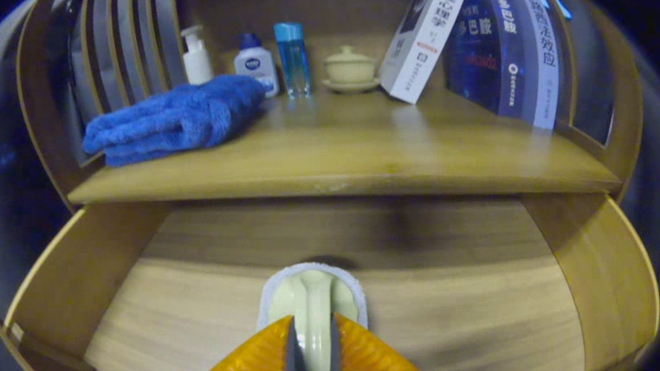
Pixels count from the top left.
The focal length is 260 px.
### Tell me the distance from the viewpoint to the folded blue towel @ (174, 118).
19.0 cm

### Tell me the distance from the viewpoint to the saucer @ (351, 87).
35.0 cm

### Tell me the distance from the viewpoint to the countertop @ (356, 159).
17.0 cm

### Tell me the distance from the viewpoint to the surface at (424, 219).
27.2 cm

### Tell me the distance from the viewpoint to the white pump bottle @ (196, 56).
34.5 cm

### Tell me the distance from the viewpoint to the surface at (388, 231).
26.2 cm

